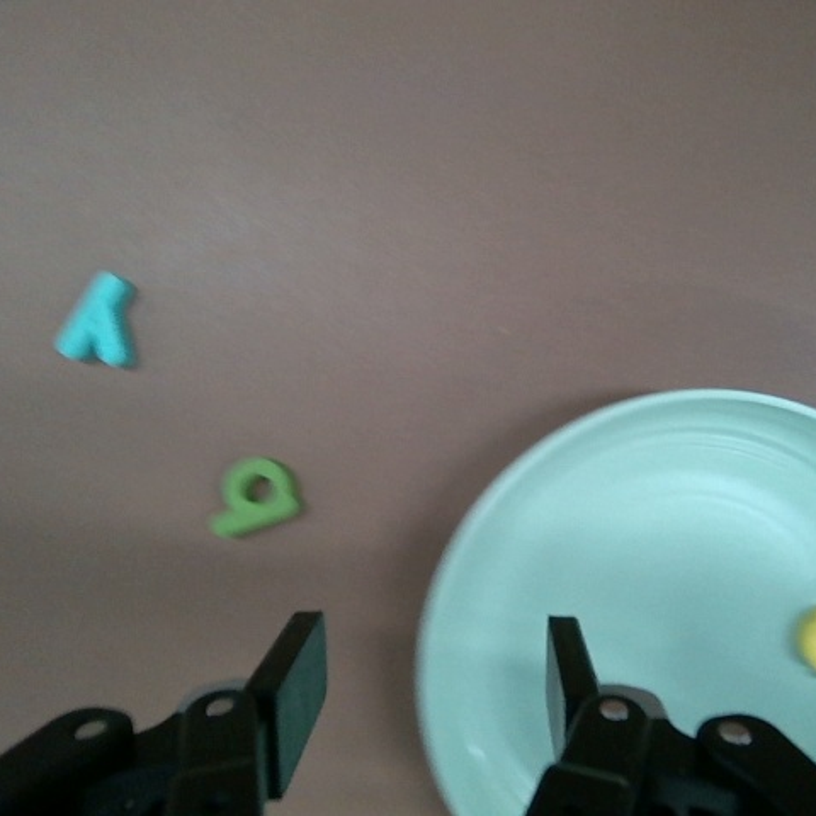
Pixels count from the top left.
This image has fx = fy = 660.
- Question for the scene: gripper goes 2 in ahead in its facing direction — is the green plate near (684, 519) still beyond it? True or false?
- True
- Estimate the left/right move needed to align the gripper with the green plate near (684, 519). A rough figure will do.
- 9 cm right
